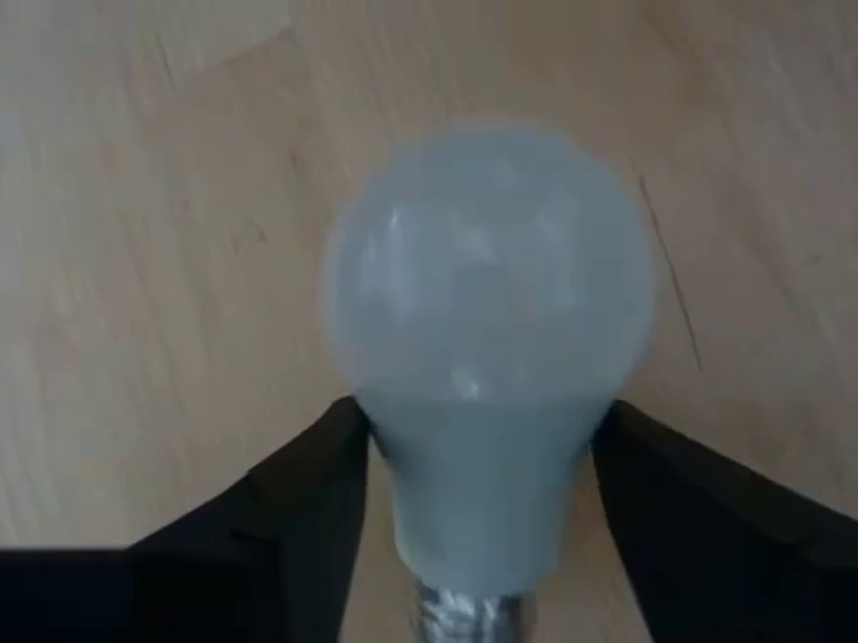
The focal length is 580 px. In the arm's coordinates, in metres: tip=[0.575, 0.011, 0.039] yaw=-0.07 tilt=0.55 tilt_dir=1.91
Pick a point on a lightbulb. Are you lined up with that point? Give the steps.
Lightbulb: pixel (487, 270)
Where the gripper would land: (479, 426)
Offset right in the image: about 0.003 m
Offset up in the image: about 0.028 m
Image right, in the arm's axes = (cos(yaw), sin(yaw)) = (cos(-0.07), sin(-0.07)) = (0.998, -0.070)
Image up, in the arm's axes = (-sin(yaw), cos(yaw)) = (0.070, 0.998)
Move = offset right * image right + offset up * image up = 0.003 * (0.998, -0.070) + 0.028 * (0.070, 0.998) = (0.005, 0.028) m
New position = tip + move = (0.575, 0.011) + (0.005, 0.028) = (0.580, 0.039) m
Length of the move = sqrt(0.005^2 + 0.028^2) = 0.028 m
Lined up (within 0.02 m)? 0.028 >= 0.02, so no
